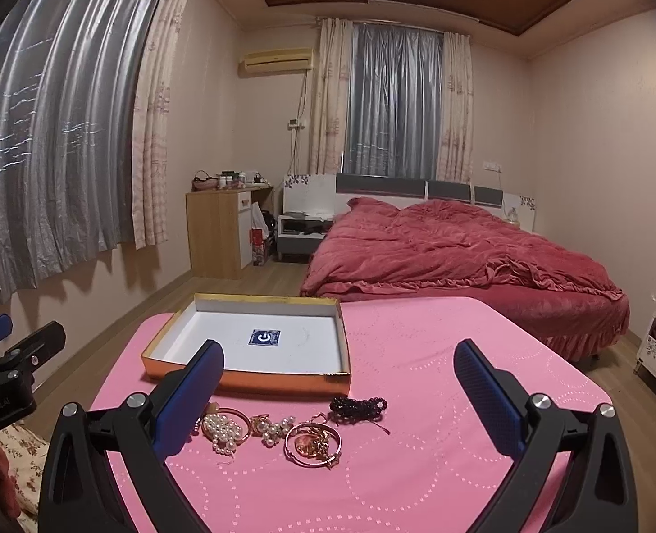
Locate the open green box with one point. No open green box in this image.
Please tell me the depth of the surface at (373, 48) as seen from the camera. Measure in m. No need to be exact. About 2.16 m.
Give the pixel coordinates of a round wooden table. Not visible.
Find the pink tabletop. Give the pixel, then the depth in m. (427, 482), 0.18 m
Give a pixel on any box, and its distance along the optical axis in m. (247, 376), 0.29 m
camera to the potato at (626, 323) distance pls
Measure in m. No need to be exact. Not in view.
